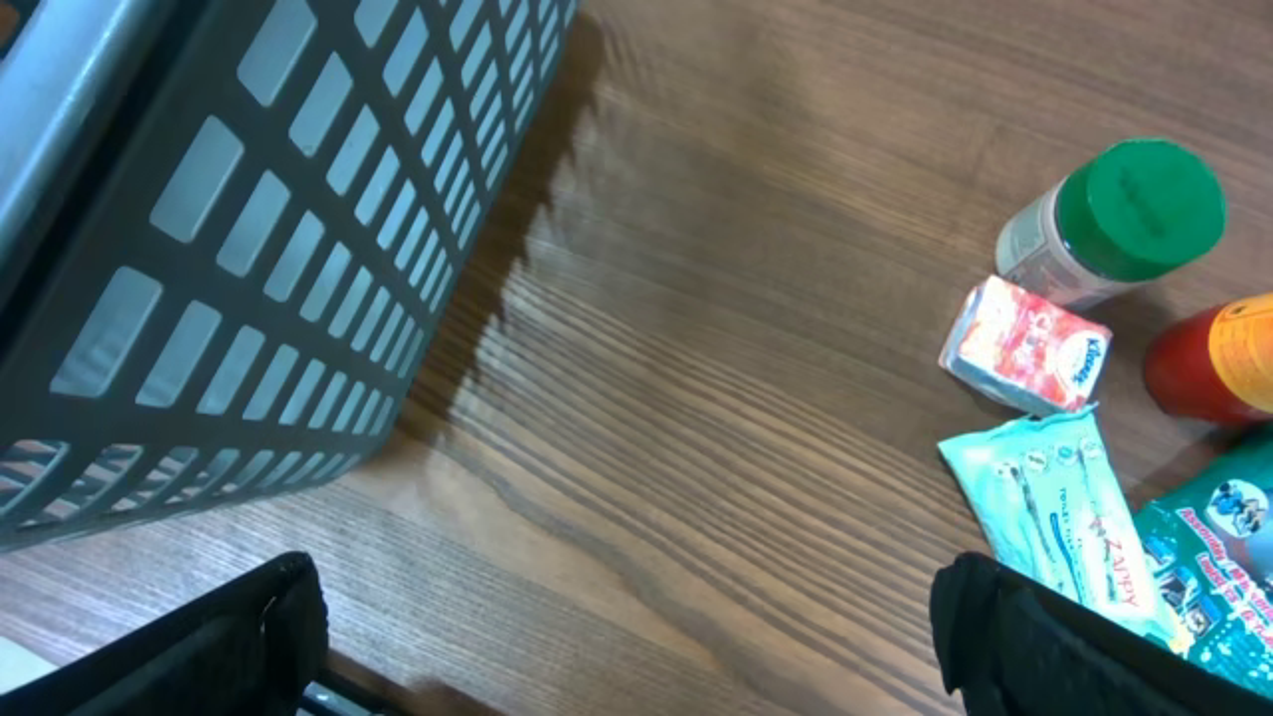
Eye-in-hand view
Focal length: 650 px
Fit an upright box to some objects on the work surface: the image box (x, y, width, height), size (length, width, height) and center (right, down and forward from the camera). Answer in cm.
- green lid bottle: [997, 139, 230, 169], [6.7, 6.2, 8.8], [24.1, -6.2, 34.1] cm

